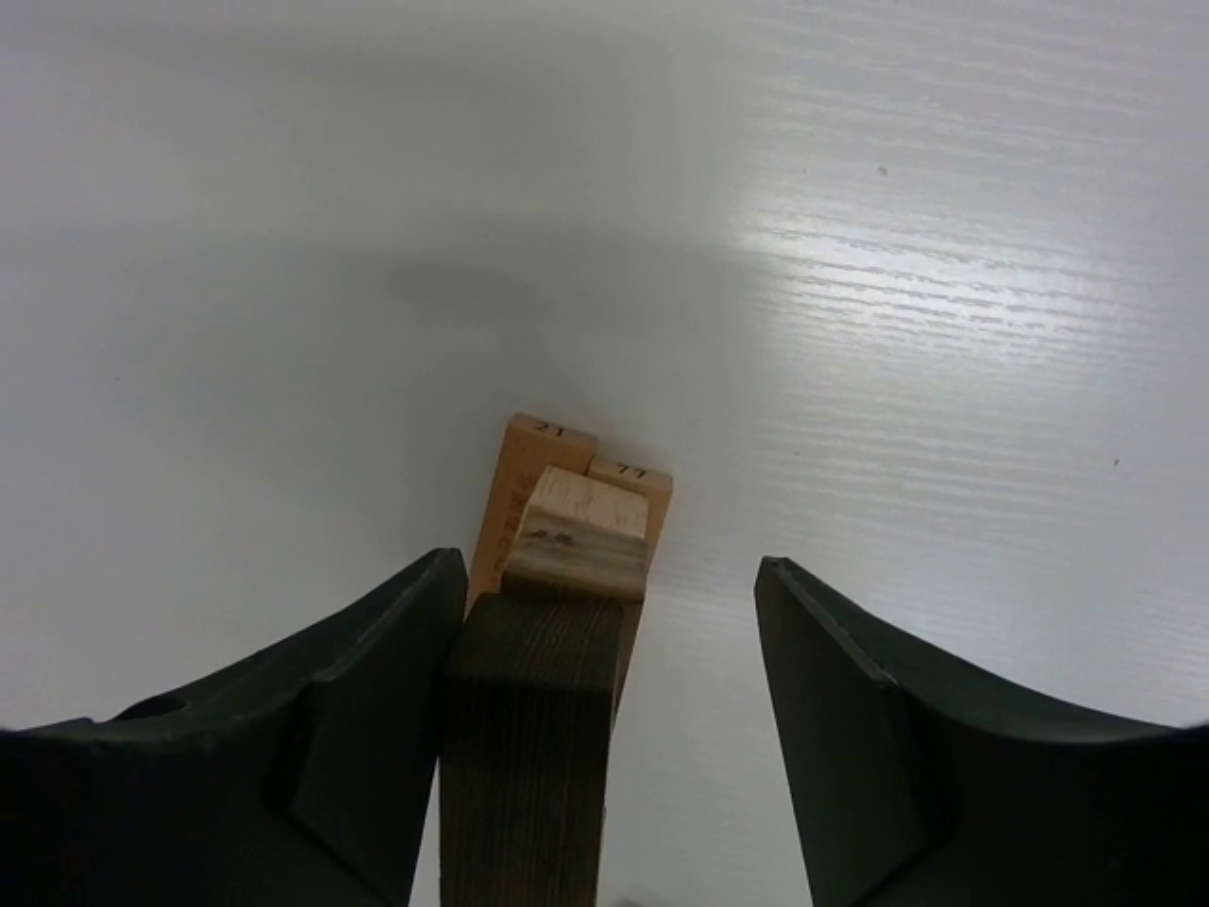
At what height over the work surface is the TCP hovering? 7 cm
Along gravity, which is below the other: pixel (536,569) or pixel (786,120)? Pixel (786,120)
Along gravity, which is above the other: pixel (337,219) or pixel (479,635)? Pixel (479,635)
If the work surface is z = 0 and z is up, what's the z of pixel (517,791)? 10 cm
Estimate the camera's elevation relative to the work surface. 21 cm
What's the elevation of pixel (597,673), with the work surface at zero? 10 cm
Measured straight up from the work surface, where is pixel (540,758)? 10 cm
